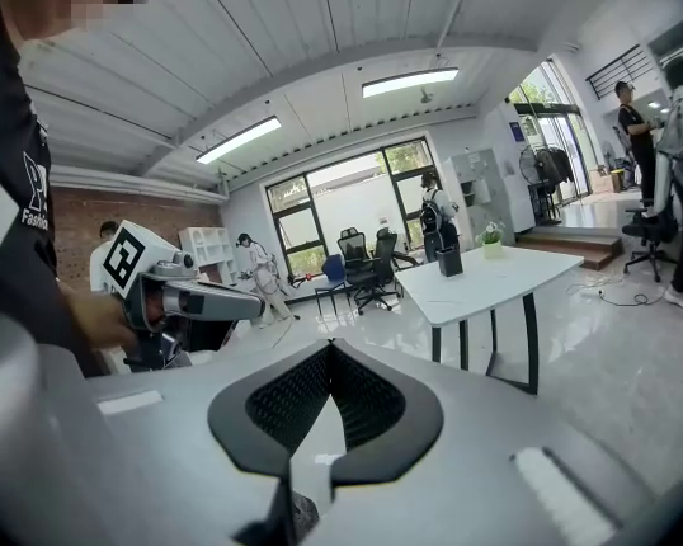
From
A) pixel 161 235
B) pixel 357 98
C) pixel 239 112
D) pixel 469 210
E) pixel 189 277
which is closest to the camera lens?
pixel 189 277

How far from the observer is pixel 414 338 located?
5.680 ft

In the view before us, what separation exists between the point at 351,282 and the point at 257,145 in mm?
2654

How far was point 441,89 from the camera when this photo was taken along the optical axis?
202.1 cm

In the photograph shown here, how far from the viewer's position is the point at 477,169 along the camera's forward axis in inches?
103.01

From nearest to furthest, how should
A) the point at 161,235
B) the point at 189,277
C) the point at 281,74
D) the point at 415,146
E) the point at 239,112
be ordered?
the point at 189,277
the point at 281,74
the point at 239,112
the point at 161,235
the point at 415,146

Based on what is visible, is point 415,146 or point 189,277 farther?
point 415,146

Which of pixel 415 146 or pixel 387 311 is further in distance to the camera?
pixel 415 146

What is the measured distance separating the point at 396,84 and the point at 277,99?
1415 mm

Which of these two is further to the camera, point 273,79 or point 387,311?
point 387,311

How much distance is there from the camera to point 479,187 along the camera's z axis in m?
2.629

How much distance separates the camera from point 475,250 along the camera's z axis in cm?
111.5

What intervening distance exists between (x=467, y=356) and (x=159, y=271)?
39.20 inches

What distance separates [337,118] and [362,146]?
0.846m

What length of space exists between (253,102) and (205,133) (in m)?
0.965

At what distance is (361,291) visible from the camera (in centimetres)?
322.7

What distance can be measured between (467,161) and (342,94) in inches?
92.67

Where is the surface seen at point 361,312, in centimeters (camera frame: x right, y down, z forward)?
(26.3, 53.8, 256.1)

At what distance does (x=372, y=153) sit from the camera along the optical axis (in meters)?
3.391

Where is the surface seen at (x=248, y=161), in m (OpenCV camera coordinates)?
(-1.749, -2.039, 2.959)

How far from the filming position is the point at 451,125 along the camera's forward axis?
2843 mm

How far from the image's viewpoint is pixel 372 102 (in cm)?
218.2

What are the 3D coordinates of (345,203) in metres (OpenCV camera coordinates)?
(0.096, -1.396, 3.684)
